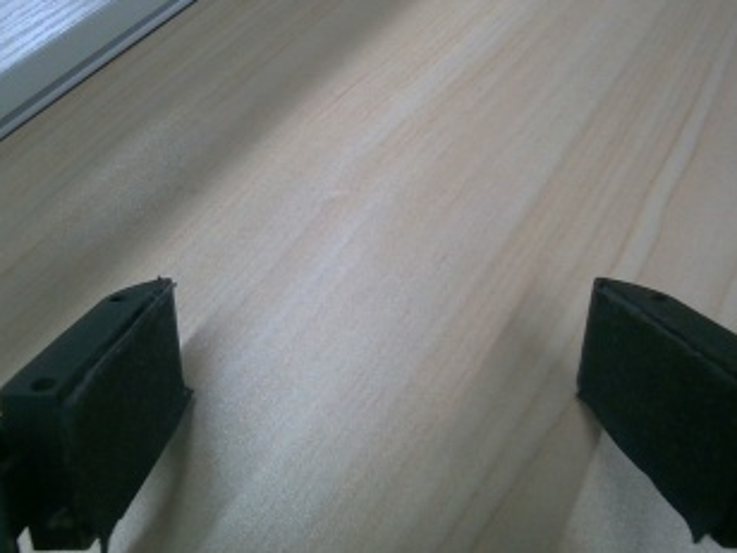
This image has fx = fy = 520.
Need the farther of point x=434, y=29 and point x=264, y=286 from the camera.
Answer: The farther one is point x=434, y=29.
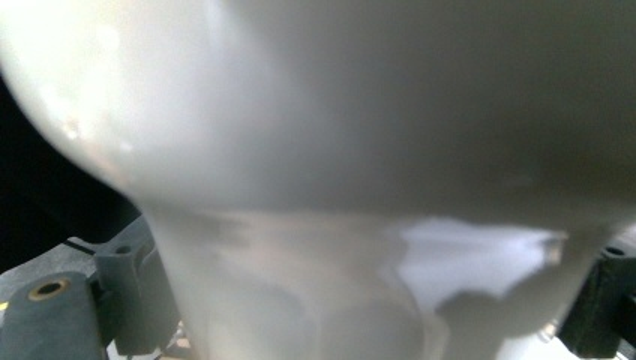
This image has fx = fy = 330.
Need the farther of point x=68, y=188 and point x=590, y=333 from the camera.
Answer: The farther one is point x=68, y=188.
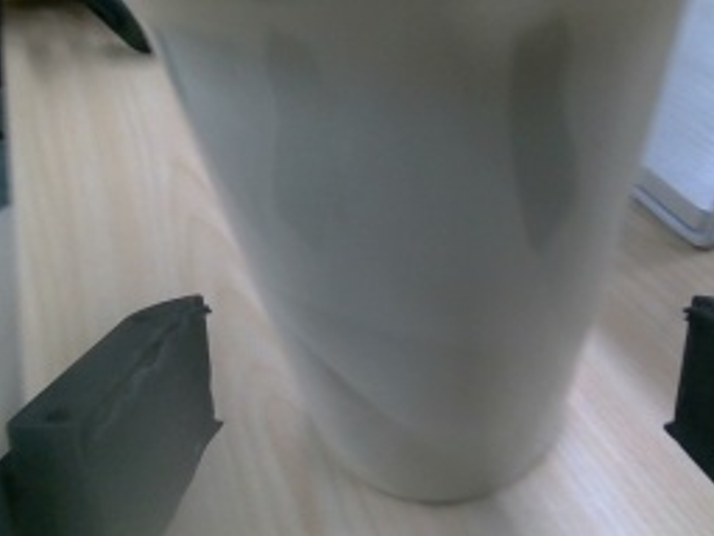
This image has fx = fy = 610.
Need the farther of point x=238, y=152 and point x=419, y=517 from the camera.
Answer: The farther one is point x=419, y=517.
